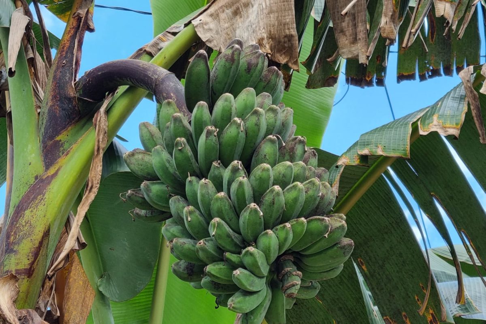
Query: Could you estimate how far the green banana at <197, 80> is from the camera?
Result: 133 centimeters.
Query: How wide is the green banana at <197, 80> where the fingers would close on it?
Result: 5 centimeters.
